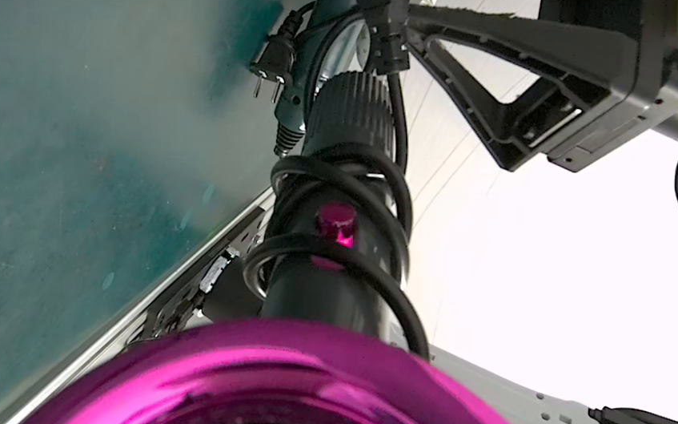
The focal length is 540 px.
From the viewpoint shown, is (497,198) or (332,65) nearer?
(332,65)

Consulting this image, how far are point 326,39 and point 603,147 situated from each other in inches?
7.13

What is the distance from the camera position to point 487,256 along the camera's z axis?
0.741 metres

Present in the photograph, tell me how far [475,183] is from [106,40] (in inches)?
22.58

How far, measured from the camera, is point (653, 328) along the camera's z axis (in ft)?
2.340

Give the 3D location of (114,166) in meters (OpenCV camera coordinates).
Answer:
(-0.108, -0.020, 0.245)

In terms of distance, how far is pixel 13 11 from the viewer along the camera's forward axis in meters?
0.148

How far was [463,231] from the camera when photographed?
73.7 cm

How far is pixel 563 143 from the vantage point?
226mm

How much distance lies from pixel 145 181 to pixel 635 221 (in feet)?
1.925

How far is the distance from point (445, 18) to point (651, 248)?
0.566 metres

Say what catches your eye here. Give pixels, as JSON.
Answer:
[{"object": "black cord", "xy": [367, 268]}]

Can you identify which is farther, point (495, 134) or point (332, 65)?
point (332, 65)

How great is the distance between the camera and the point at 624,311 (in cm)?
71.6

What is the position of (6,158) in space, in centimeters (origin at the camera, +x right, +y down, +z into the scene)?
(-11.7, -1.8, 17.4)

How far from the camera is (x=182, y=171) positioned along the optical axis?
0.325 metres

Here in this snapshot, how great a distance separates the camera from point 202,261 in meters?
0.459

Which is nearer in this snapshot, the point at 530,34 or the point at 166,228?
the point at 530,34
